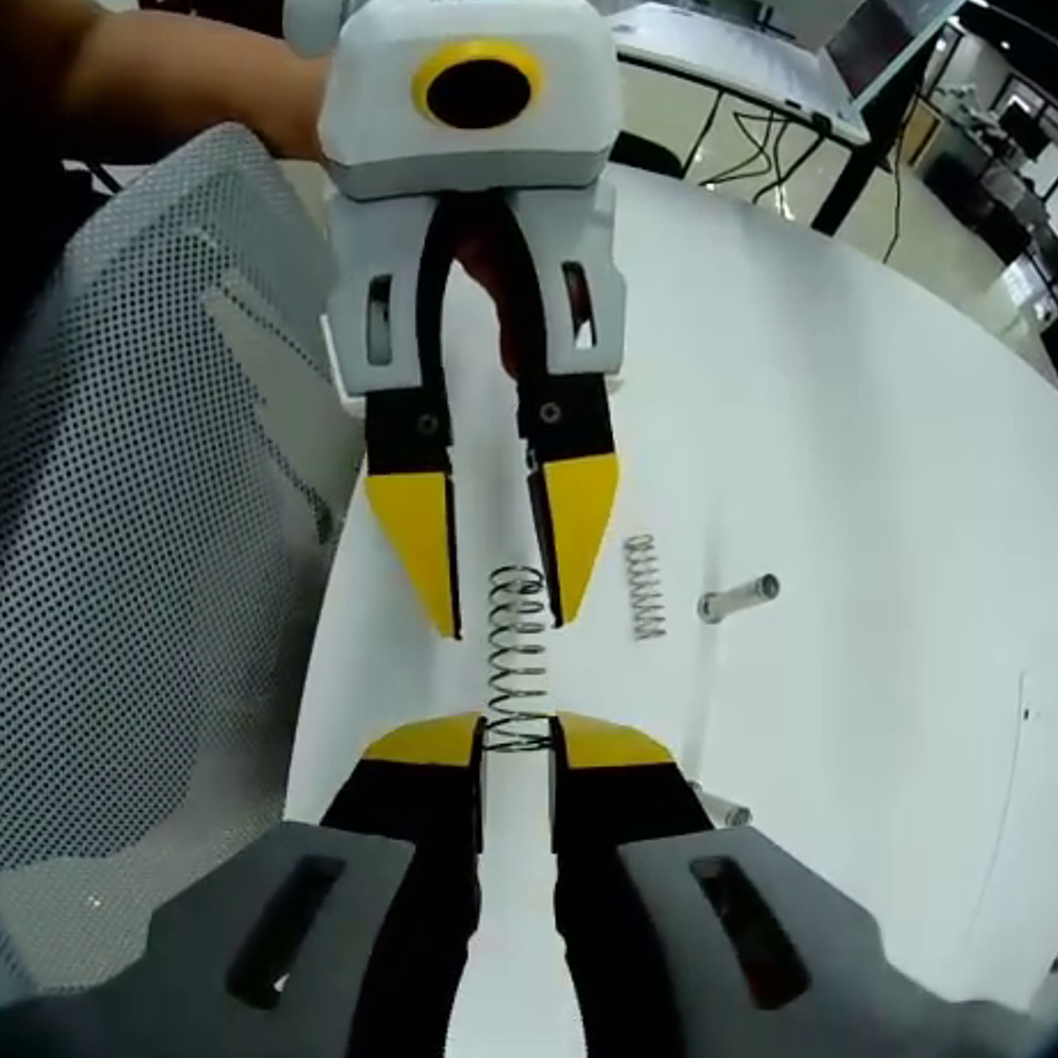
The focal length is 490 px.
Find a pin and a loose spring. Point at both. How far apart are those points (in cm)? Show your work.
Pin: pixel (740, 595), depth ≈ 19.8 cm
Loose spring: pixel (641, 586), depth ≈ 23.7 cm
Difference in the image plane ≈ 3.6 cm
Depth difference = 23.7 − 19.8 = 3.9 cm
Distance = √(difference in the image plane² + depth difference²) = √(3.6² + 3.9²) = 5.3 cm
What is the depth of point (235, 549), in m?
0.208
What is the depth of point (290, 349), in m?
0.225
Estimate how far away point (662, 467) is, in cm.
26.3
